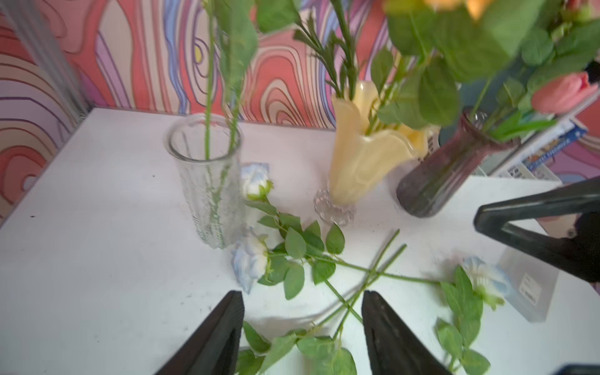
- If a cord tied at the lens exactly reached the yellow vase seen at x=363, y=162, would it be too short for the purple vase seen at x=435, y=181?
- yes
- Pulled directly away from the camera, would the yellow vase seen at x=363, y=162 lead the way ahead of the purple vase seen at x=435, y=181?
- no
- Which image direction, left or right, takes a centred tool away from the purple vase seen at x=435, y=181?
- left
